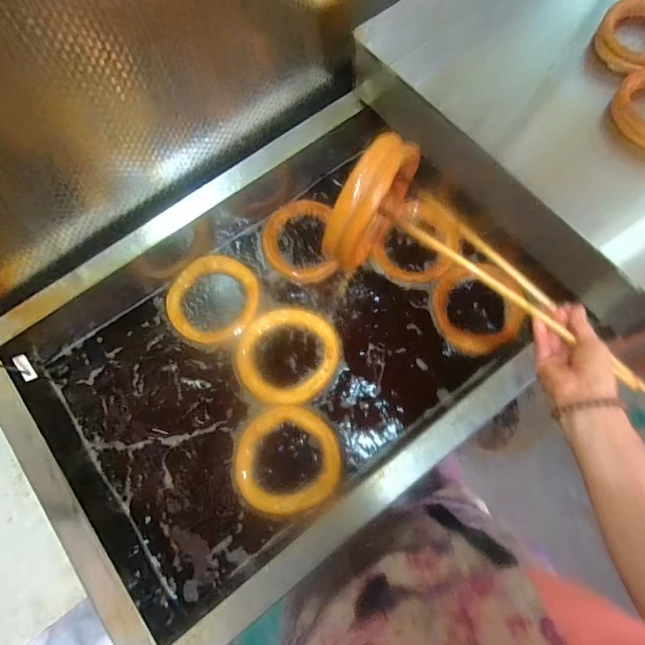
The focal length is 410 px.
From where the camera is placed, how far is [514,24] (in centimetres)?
115.3

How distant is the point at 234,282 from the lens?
0.731 metres

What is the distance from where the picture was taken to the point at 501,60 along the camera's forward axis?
4.115 ft

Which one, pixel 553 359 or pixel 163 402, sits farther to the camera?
pixel 163 402

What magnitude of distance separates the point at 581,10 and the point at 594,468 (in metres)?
1.253

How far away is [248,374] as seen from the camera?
665 mm

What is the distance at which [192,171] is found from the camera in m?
0.700

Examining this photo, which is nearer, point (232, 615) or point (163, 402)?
point (232, 615)

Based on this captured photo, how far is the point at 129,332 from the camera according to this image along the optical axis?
0.717 metres

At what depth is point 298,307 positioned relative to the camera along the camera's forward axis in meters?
0.712

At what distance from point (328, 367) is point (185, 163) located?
1.324 feet

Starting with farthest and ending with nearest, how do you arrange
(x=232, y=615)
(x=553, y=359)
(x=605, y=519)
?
(x=232, y=615) > (x=553, y=359) > (x=605, y=519)

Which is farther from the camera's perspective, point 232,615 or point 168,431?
point 168,431

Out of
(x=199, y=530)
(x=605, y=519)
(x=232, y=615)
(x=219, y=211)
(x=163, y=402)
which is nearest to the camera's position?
(x=605, y=519)

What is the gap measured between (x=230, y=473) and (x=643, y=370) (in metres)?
1.377

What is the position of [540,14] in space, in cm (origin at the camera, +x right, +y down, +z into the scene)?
(57.9, -81.6, 110.2)

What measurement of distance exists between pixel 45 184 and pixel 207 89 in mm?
275

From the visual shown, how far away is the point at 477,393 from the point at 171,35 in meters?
0.615

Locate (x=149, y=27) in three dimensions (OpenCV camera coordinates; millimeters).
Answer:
(-207, -353, 514)

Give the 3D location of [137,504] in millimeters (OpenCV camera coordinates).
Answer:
(-278, 275, 614)

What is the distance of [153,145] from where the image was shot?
2.092 feet

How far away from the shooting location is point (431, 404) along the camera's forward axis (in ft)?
2.178

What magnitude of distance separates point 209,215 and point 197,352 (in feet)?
0.840
